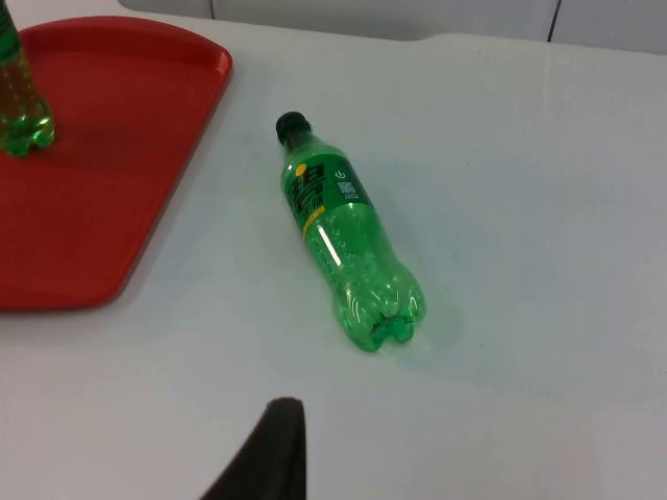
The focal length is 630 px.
Of the two, the bottle at pixel (378, 297) and the red tray, the one nearest the camera is the bottle.
The width across the bottle at pixel (378, 297) works out to 5.6cm.
As the crow flies, the red tray at pixel (132, 88) to the bottle at pixel (378, 297) is 38.8cm.
